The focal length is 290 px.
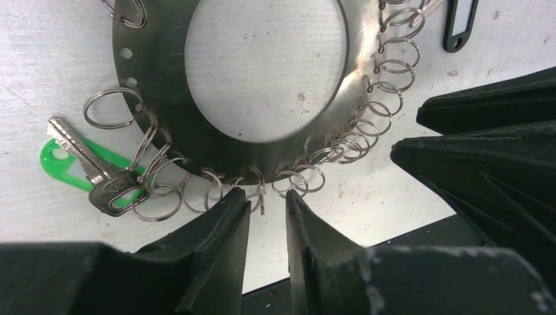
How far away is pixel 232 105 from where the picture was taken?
0.479 feet

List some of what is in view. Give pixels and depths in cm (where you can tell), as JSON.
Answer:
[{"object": "keyring", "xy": [150, 70]}, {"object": "green-tagged key", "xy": [79, 164], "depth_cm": 12.7}]

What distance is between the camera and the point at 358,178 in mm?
215

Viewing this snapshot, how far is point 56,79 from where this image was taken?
0.110 meters

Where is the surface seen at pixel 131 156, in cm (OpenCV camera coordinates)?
(-6.9, -0.1, 13.6)

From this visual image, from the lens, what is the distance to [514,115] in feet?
0.378

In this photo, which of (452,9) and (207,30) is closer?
(207,30)

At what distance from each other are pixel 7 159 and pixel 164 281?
115 mm

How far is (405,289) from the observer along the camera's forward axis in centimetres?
3.1

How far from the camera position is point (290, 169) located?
182mm

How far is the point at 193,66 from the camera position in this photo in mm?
129

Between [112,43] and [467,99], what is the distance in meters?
0.147

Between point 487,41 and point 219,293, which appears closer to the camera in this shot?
point 219,293

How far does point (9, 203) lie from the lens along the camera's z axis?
0.123 metres

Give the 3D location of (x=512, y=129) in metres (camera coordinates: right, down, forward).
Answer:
(0.078, -0.009, 0.097)

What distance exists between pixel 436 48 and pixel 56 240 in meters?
0.243

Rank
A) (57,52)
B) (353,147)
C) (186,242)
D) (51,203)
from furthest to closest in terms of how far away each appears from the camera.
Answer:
(353,147) → (51,203) → (57,52) → (186,242)

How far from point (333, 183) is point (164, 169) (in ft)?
0.375
